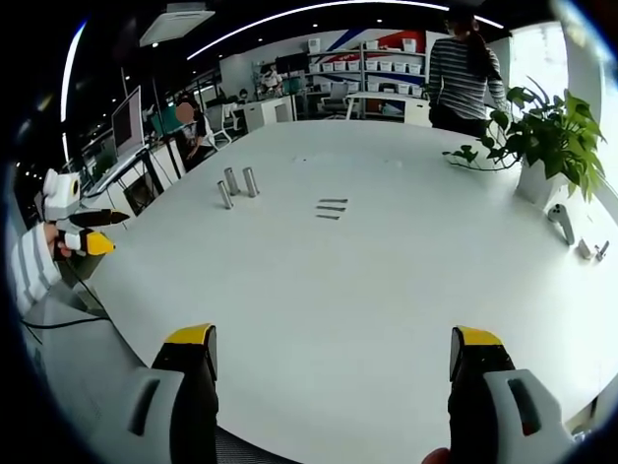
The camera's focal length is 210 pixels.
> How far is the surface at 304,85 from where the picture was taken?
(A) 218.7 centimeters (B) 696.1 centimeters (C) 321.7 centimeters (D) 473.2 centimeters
D
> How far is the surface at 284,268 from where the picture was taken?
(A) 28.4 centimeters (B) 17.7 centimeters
A
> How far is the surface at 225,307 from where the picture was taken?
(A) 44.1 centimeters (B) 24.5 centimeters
B
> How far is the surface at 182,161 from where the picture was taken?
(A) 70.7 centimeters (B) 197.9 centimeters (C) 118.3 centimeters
B
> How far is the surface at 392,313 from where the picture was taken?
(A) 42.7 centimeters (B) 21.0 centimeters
B
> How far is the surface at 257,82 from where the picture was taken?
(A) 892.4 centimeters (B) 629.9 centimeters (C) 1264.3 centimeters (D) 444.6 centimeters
D
